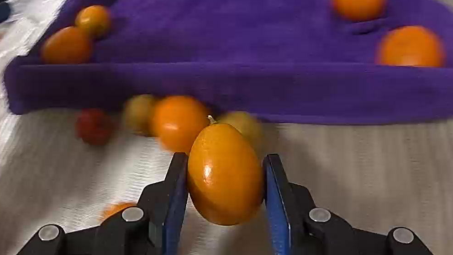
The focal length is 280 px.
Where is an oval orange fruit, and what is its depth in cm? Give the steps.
Pixel: (224, 167)
Endpoints: (187, 174), (262, 174)
Size in the image = 262 − 187 = 75 px
True size ≈ 2.8 cm
Distance from the camera = focal length × true size ÷ size in the image = 280 × 2.8 ÷ 75 = 10.5 cm
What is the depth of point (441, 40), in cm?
13.9
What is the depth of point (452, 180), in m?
0.112
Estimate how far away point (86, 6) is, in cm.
26.6
